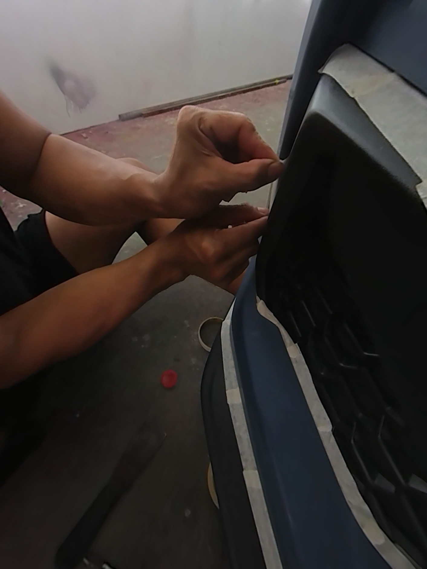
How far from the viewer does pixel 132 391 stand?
468 millimetres

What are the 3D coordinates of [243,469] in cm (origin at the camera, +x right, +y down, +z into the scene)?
(3.1, 19.5, 23.9)

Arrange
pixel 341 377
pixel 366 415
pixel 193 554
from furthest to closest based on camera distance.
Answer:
pixel 193 554, pixel 341 377, pixel 366 415

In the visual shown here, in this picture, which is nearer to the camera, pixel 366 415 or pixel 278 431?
pixel 366 415

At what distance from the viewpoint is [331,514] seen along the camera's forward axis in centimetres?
18.2

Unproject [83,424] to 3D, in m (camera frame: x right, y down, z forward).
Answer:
(-0.242, 0.261, 0.423)

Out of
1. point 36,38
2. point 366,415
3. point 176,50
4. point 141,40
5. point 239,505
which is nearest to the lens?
point 366,415

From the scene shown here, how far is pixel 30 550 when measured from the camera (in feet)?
0.974

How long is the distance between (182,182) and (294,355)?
0.693 feet

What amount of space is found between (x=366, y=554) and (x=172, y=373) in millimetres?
368

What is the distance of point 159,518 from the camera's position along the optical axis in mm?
351

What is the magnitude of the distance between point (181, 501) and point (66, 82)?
64.53 inches

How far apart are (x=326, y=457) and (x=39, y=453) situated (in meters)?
0.451

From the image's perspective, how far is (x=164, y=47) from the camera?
50.93 inches

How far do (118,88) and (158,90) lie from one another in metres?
0.251

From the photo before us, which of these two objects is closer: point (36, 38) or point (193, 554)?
point (193, 554)

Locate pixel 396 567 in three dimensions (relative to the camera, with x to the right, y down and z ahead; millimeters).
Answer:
(121, 188, 150)

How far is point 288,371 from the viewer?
0.247 metres

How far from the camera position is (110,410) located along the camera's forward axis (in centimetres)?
44.6

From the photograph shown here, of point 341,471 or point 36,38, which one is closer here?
point 341,471

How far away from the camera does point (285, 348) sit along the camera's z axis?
0.258m

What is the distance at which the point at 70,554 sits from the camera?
1.032 feet

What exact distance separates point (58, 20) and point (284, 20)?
144.8 centimetres
